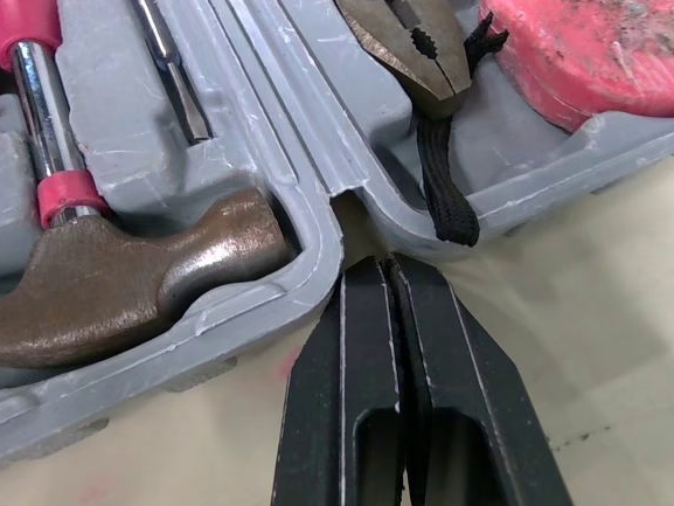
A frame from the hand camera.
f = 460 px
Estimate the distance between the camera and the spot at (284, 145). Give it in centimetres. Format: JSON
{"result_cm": 9.3}
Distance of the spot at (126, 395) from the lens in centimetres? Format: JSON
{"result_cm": 7.3}
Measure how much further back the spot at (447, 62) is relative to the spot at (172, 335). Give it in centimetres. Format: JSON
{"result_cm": 2.4}
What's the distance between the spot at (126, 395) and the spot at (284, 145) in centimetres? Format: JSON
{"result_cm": 5.4}
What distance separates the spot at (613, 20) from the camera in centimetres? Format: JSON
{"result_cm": 10.5}
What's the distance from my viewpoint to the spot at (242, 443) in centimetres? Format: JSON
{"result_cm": 8.9}
